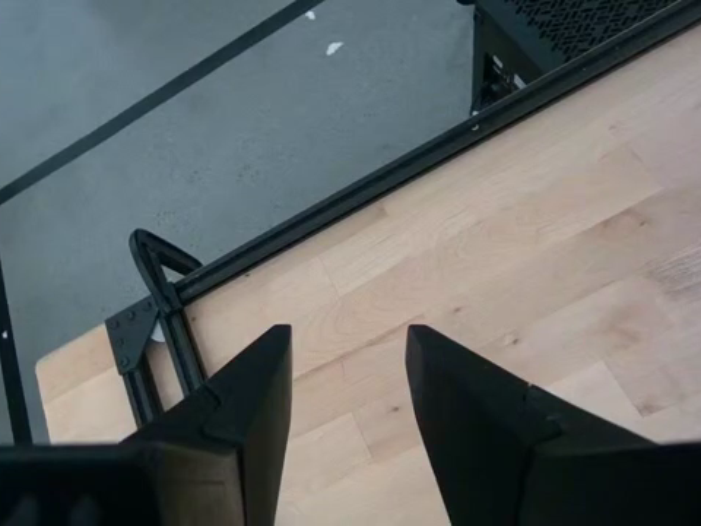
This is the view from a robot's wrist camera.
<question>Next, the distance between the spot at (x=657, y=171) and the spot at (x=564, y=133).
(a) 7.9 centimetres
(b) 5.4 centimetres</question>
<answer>a</answer>
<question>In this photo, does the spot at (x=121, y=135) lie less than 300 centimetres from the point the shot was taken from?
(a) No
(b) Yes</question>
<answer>b</answer>
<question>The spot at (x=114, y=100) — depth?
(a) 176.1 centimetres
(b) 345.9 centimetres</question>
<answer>a</answer>
